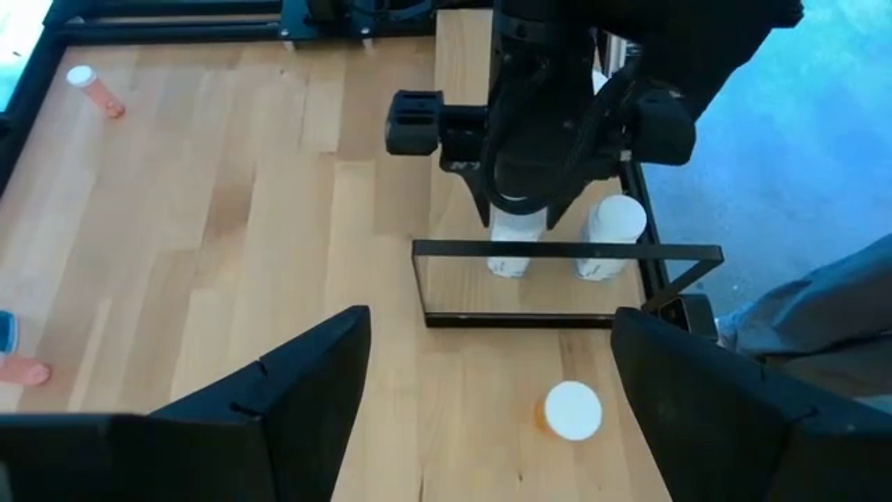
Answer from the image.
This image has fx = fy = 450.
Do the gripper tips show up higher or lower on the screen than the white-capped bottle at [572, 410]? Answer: In the picture, the gripper tips appear higher than the white-capped bottle at [572, 410].
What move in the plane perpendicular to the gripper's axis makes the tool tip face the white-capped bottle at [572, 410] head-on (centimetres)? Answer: Go 8.6 cm right and 18.2 cm down.
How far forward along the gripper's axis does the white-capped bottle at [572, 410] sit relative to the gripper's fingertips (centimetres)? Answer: Approx. 19.8 cm.
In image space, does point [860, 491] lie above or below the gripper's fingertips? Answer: Point [860, 491] appears below the gripper's fingertips in the picture.
